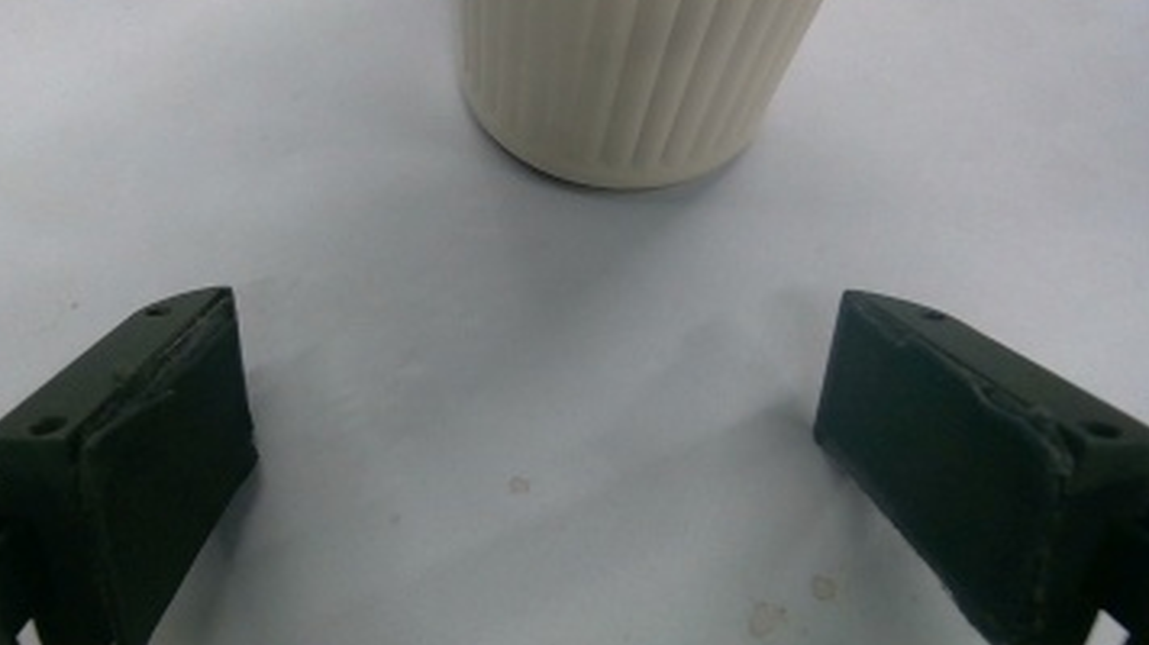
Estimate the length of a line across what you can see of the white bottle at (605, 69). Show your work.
Actual size ≈ 5.1 cm
Endpoints: (463, 69), (782, 69)
Apparent size = 782 - 463 = 319 px
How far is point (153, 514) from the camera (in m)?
0.070
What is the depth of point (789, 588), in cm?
9.5
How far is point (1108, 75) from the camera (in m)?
0.135
